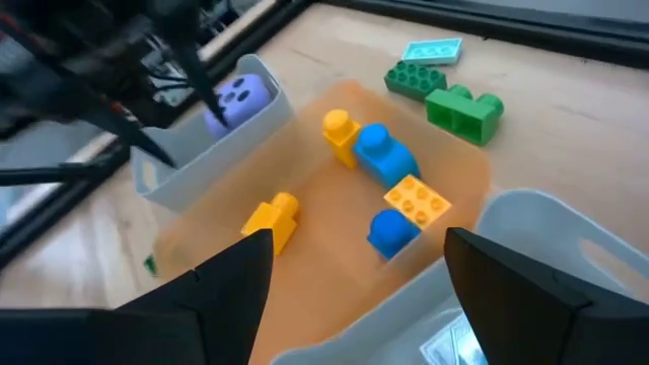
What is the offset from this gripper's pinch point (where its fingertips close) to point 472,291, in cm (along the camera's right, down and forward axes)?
(2.9, 1.1, -2.1)

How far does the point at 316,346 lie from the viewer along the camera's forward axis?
19.8 cm

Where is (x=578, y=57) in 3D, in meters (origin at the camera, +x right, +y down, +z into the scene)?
(0.243, -0.122, 0.311)

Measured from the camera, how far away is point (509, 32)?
352mm

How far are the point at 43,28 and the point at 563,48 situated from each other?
41.5 cm

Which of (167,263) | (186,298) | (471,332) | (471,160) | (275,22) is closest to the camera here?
(186,298)

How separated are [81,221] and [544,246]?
2.027 feet

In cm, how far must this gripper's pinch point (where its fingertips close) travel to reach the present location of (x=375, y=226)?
12.9

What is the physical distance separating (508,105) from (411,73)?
0.358 ft

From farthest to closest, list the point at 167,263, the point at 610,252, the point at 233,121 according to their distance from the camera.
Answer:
the point at 233,121 → the point at 167,263 → the point at 610,252

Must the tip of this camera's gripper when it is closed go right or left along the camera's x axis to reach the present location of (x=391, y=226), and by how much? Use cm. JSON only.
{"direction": "right", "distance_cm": 3.6}

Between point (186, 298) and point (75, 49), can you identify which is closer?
point (186, 298)

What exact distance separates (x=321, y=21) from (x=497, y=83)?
0.348 metres

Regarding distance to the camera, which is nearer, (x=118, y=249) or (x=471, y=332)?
(x=471, y=332)

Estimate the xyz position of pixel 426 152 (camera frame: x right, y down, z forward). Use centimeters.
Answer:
(8.9, -2.8, 28.9)

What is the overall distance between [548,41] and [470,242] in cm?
33.8

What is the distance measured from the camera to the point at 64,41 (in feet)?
0.605

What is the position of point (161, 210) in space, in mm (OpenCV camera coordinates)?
(-226, 36, 450)

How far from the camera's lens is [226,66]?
1.938 feet

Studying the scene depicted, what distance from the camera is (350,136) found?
321 mm

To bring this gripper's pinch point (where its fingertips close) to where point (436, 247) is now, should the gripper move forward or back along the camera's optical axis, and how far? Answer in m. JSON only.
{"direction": "forward", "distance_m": 0.113}

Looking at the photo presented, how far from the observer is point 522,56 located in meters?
0.341

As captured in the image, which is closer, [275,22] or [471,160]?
[471,160]

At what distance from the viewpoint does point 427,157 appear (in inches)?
11.56

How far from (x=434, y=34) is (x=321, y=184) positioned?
249mm

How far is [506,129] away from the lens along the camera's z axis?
0.300 m

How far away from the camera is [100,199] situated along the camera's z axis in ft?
1.761
